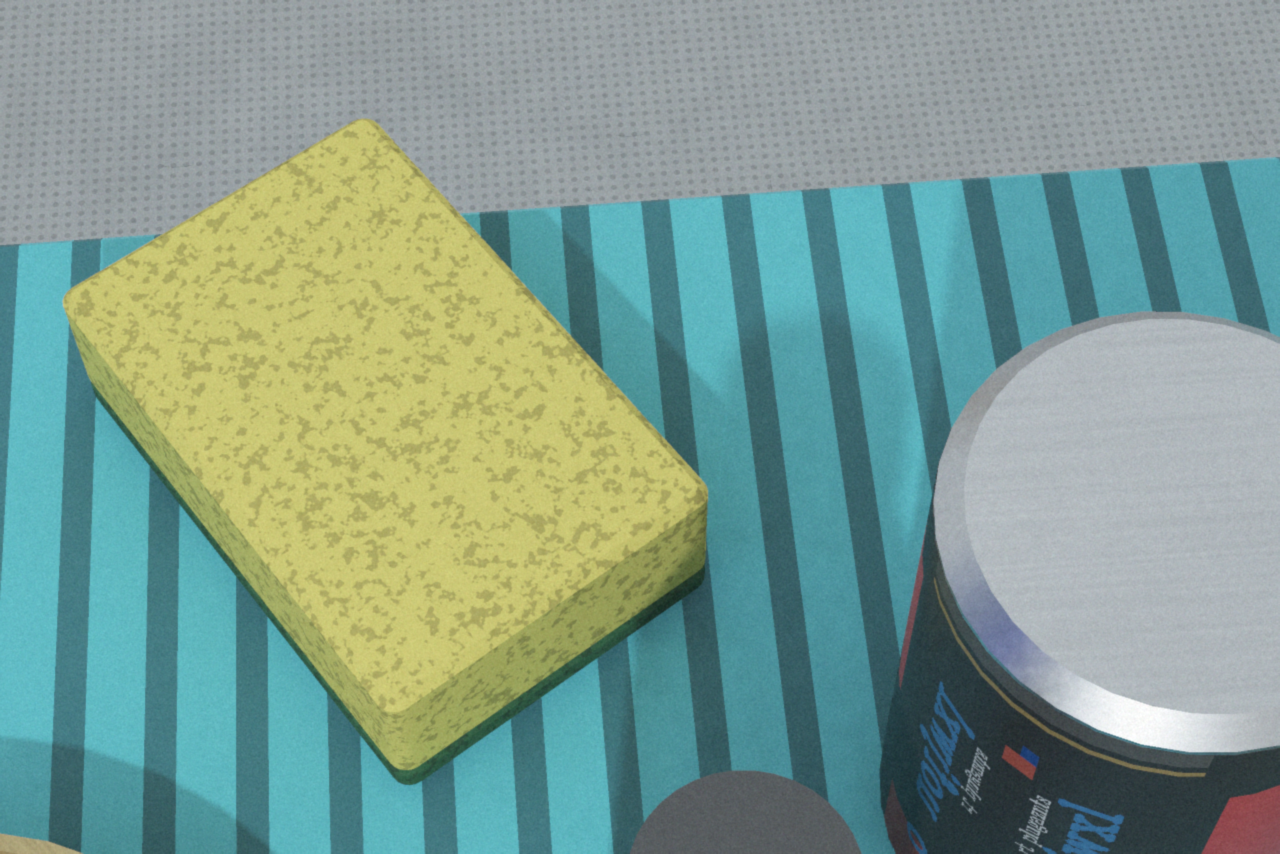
Q: Tell me how far into the scene the sponge at (391, 445) sits, measured from the camera. Answer in cm. A rough figure will do. Reply in plain English.
A: From where the picture was taken, the sponge at (391, 445) is about 46 cm away.
Q: What's the distance to pixel (351, 710) from the camera position? Answer in cm. A rough figure will do. Reply in plain English.
A: Pixel (351, 710) has a depth from the camera of 46 cm.
Q: What is the depth separation between pixel (1027, 482) and pixel (357, 633), the farther of the two? Answer in cm. A rough figure will do. Reply in plain English.
A: Taking pixel (1027, 482) as the reference, pixel (357, 633) is farther away by 7 cm.
Q: Depth to pixel (278, 729), please. Answer in cm. A rough figure will do. Reply in plain English.
A: Seen from the camera, pixel (278, 729) lies at a depth of 47 cm.
